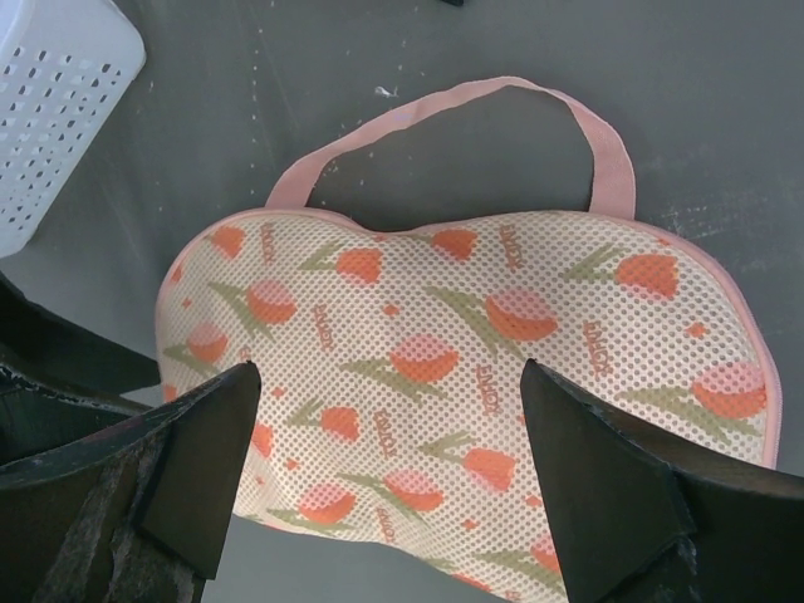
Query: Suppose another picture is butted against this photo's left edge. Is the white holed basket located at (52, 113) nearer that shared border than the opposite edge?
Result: Yes
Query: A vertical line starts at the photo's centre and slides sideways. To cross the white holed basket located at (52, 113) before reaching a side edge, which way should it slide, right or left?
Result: Left
